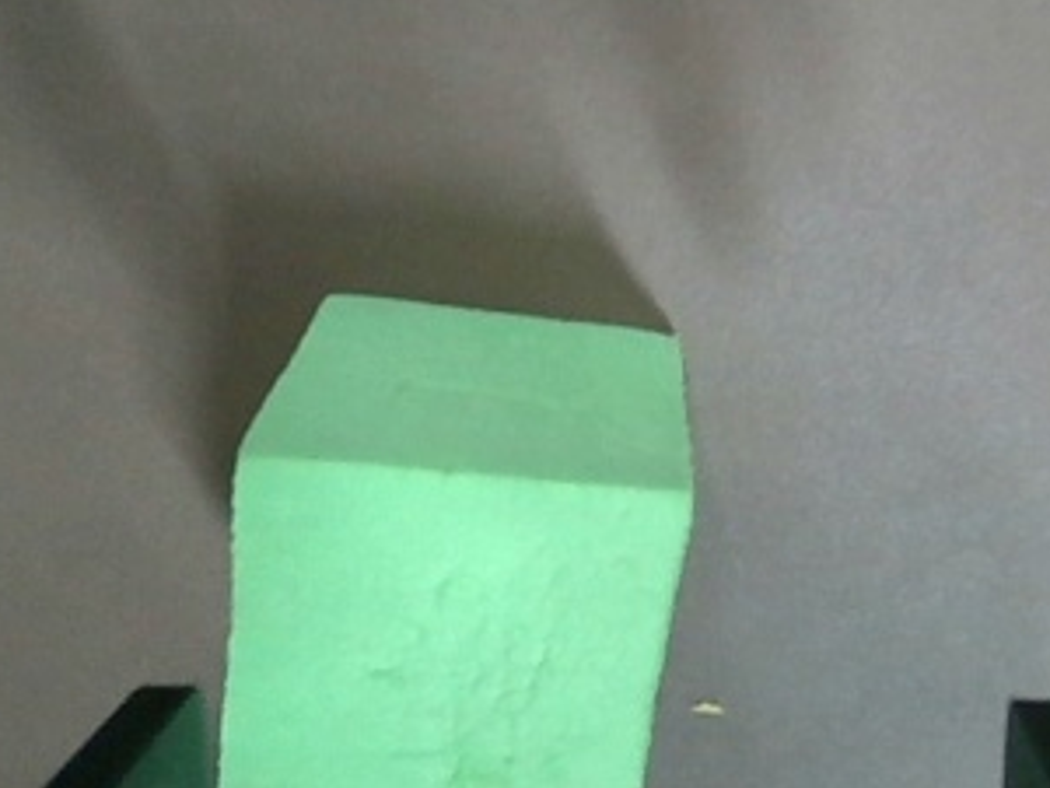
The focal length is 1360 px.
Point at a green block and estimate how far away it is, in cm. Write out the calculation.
Pixel: (460, 488)
Edges: (234, 564), (678, 588)
Apparent size = √((678 - 234)² + (588 - 564)²) = 445 px
True size ≈ 5.8 cm
Distance from the camera = focal length × true size / apparent size = 1360 × 5.8 / 445 = 17.7 cm
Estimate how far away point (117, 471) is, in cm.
23.5
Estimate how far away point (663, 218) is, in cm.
22.9
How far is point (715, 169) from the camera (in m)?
0.226
